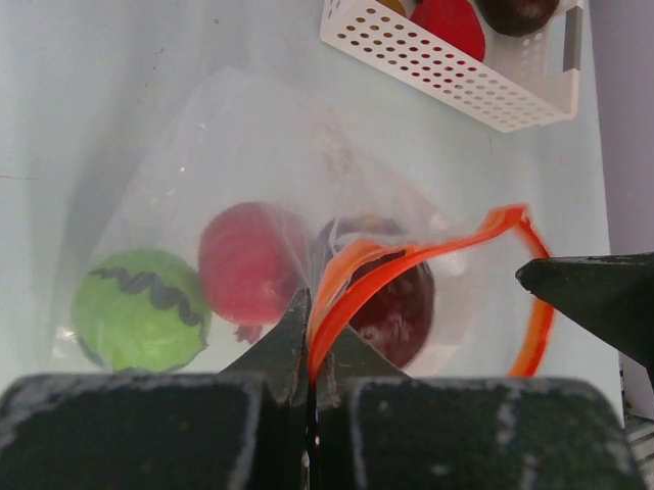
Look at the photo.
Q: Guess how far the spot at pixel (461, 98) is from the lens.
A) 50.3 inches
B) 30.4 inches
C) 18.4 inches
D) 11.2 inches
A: C)
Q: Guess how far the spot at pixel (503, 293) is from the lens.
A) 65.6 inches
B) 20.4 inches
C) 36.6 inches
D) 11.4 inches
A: B)
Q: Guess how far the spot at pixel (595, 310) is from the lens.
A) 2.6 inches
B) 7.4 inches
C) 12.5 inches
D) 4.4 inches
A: B)
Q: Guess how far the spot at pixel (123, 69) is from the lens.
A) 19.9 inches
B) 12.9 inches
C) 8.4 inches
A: B)
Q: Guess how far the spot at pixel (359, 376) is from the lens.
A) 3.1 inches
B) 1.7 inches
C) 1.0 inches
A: A)
